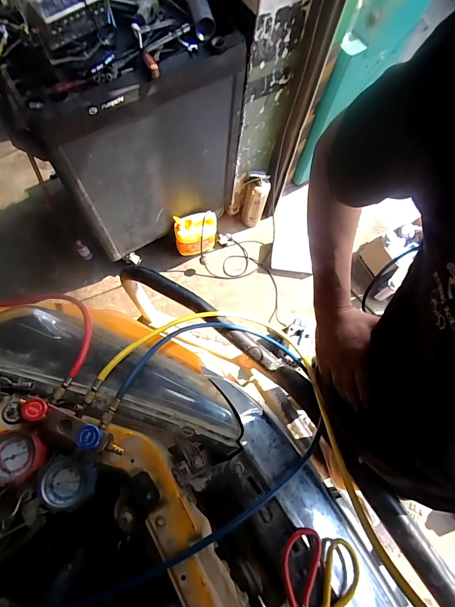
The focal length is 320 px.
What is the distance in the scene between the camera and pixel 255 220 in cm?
161.6

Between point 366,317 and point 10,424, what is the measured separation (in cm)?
55.3

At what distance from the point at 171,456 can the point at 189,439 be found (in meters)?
0.047

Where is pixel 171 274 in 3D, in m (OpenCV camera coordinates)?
(-0.281, -0.129, 1.610)

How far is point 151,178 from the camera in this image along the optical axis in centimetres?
115.1

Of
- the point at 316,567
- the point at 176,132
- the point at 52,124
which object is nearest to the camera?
the point at 316,567

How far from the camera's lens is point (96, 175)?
1031 mm

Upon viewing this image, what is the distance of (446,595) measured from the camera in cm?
53.6

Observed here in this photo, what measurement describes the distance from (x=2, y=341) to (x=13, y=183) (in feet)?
4.364

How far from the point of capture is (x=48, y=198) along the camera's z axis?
127.8cm

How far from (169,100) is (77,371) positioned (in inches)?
31.71

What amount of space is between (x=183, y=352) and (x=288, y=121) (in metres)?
0.961

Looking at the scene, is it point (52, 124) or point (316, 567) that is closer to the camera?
point (316, 567)

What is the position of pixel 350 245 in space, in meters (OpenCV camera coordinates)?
(0.172, -0.076, 0.469)

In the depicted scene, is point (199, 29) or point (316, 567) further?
point (199, 29)

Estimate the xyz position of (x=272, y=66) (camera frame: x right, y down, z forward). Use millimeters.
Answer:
(126, -657, 989)

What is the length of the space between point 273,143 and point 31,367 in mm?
1154

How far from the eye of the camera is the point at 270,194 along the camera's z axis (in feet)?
4.897

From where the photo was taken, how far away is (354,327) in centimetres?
48.5

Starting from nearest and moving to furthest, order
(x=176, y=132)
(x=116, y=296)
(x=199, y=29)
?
1. (x=199, y=29)
2. (x=176, y=132)
3. (x=116, y=296)

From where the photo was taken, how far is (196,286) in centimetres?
160.2

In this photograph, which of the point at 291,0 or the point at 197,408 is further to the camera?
the point at 291,0

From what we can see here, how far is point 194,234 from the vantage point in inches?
57.52
